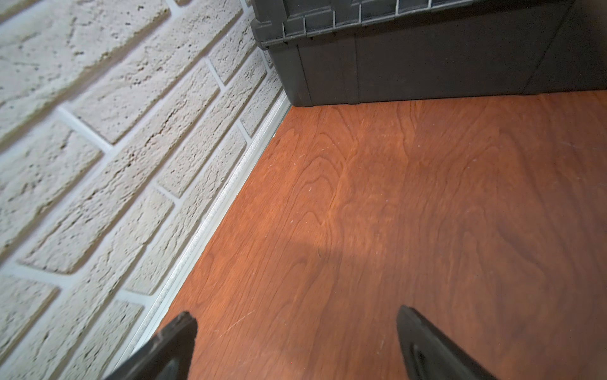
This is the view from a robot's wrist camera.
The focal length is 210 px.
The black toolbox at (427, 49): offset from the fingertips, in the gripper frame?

right 13.2 cm, up 11.4 cm and forward 19.6 cm

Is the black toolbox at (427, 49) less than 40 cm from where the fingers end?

yes

